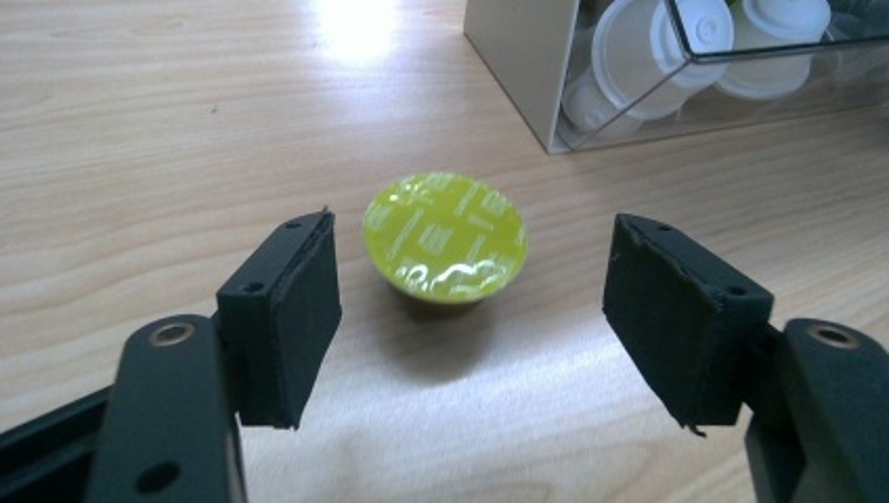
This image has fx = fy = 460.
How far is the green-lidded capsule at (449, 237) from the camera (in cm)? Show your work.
Physical size ≈ 5.1 cm
Opposite edges: (363, 237), (525, 237)
Size in the image = 525 - 363 = 162 px
Depth = focal length × physical size / size in the image = 460 × 5.1 / 162 = 14.5 cm
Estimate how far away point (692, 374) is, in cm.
7.8
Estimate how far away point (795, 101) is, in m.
0.244
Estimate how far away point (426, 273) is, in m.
0.135
